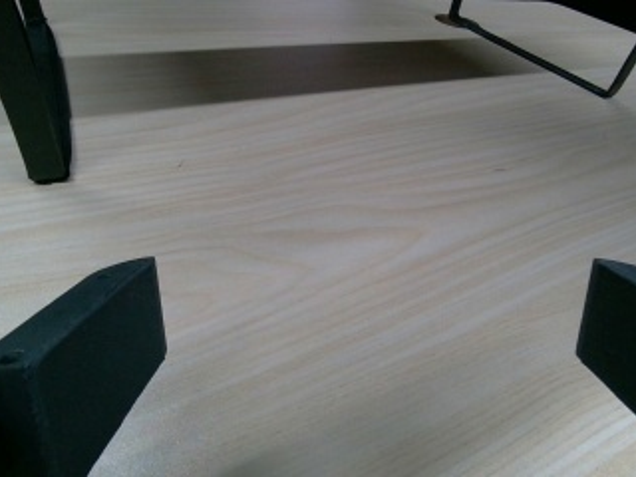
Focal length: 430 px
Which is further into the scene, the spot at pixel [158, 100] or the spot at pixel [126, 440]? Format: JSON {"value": "spot at pixel [158, 100]"}
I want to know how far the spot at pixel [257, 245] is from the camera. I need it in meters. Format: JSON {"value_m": 0.221}
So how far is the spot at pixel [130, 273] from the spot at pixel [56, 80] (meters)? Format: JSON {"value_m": 0.306}
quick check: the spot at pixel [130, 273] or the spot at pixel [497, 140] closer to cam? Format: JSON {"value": "spot at pixel [130, 273]"}
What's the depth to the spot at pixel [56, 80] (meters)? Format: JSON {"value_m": 0.318}
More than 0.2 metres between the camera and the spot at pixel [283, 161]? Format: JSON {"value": true}
